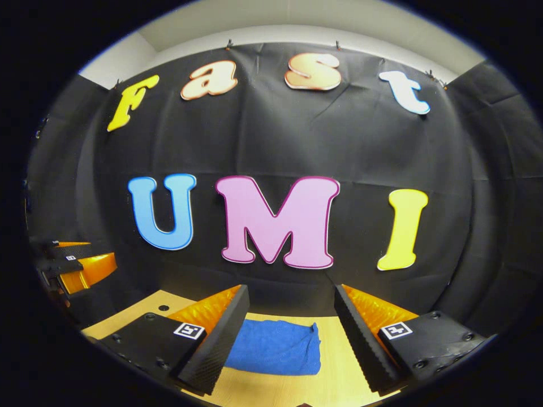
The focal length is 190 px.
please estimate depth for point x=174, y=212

59 cm

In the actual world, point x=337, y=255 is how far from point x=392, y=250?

19 cm

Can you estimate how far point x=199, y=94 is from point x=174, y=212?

51 cm

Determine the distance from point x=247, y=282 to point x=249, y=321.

21 cm

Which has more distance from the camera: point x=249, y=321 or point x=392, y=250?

point x=249, y=321

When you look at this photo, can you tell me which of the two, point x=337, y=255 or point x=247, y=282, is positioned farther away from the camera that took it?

point x=247, y=282

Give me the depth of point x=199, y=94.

53 cm

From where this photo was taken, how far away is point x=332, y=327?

51 cm

